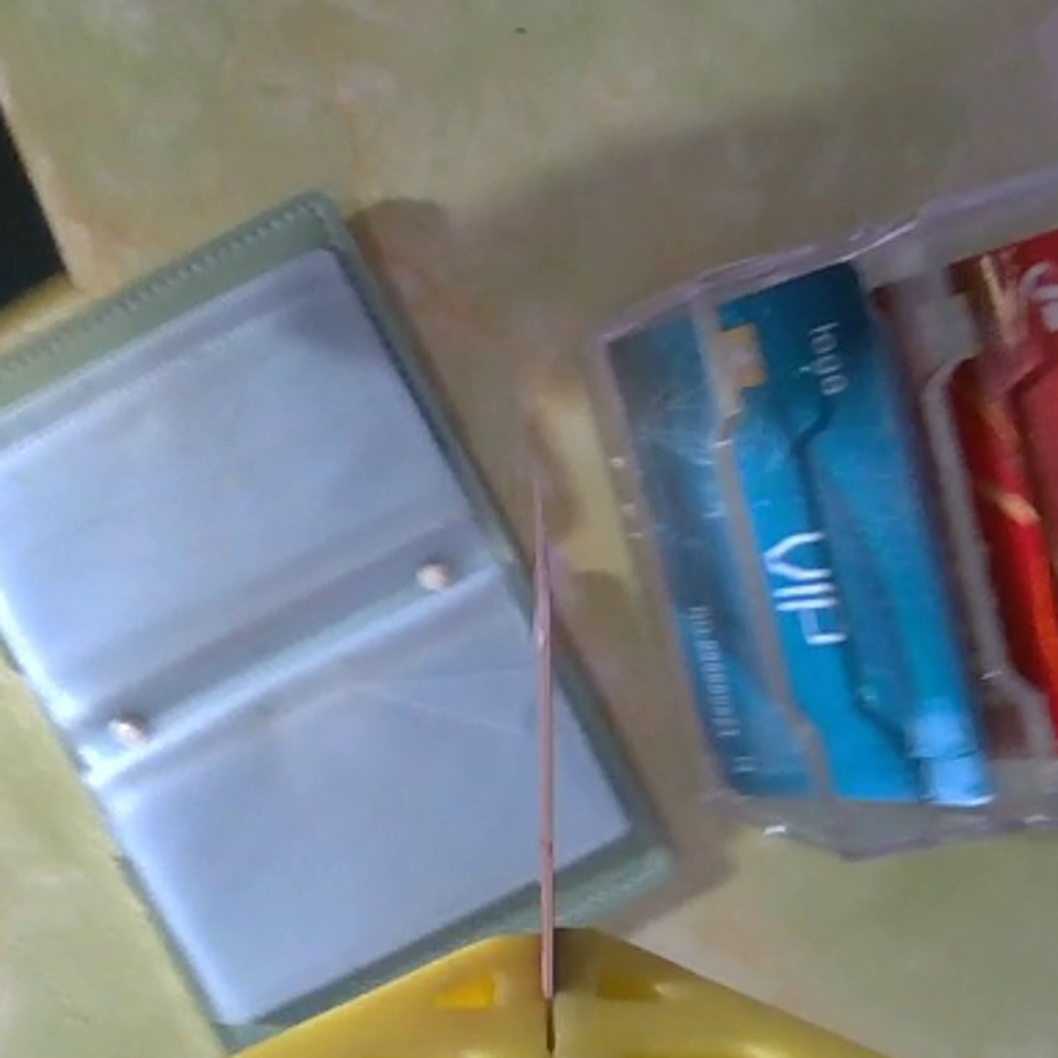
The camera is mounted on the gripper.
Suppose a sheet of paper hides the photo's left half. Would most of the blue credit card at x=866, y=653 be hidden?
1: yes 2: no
2
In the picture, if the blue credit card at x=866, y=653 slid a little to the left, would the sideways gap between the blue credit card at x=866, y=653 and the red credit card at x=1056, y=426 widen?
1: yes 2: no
1
